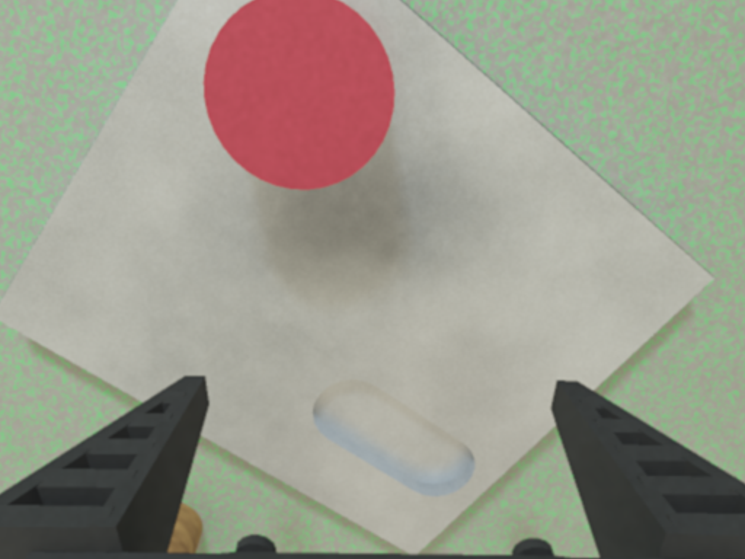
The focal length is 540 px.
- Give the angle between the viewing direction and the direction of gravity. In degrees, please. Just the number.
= 23
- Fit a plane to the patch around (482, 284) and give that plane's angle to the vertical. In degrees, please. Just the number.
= 90
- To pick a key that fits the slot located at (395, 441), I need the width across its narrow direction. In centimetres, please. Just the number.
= 2.6
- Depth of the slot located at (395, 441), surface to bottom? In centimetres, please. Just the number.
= 0.6
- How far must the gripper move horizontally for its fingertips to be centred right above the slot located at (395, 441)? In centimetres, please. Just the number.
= 5.5
